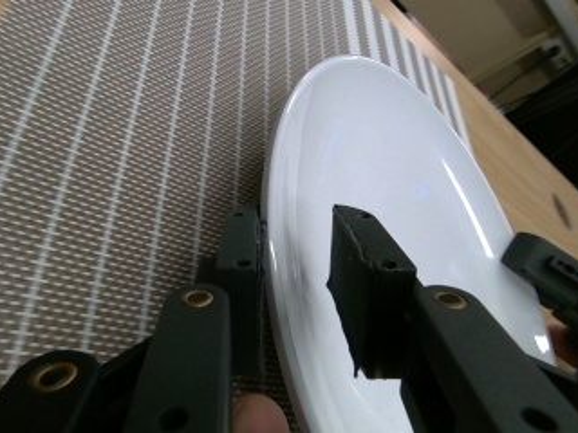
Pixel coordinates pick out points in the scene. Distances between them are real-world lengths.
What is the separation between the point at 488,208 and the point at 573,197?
16.29 inches

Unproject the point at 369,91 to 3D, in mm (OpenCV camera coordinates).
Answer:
(40, -63, 200)

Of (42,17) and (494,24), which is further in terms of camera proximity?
(494,24)

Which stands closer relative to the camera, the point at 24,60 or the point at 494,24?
the point at 24,60

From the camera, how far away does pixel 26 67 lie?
98mm

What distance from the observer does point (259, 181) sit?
0.469 ft

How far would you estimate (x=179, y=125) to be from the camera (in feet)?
0.416

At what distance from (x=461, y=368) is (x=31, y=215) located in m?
0.092

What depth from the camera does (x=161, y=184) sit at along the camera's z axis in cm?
11.4

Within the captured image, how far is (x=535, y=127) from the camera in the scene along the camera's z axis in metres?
1.491

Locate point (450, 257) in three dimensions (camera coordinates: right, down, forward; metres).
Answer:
(0.086, 0.022, 0.216)

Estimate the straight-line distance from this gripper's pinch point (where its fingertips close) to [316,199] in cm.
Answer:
4.7

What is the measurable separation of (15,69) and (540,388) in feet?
0.417

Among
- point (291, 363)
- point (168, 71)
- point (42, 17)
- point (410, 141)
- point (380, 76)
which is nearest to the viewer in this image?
point (291, 363)

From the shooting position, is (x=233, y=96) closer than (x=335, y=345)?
No

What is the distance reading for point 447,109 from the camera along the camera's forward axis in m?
0.320

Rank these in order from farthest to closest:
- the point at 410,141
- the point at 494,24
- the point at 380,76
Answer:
the point at 494,24
the point at 410,141
the point at 380,76

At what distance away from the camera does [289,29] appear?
197 mm

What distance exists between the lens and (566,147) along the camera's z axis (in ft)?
4.660

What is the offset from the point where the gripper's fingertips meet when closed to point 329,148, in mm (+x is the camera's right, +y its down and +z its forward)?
(15, -37, 61)

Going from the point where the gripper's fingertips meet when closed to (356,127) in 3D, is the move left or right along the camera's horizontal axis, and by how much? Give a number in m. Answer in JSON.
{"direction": "right", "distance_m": 0.031}

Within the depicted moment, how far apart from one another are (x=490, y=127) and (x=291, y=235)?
0.364 m

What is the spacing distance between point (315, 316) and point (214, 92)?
8.8cm

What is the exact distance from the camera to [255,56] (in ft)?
0.555

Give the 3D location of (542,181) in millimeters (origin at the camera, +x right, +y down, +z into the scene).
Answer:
(289, -40, 464)

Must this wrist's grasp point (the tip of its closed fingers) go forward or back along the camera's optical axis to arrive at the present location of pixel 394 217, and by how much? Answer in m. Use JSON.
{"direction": "forward", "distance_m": 0.084}

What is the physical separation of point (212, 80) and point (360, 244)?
95mm
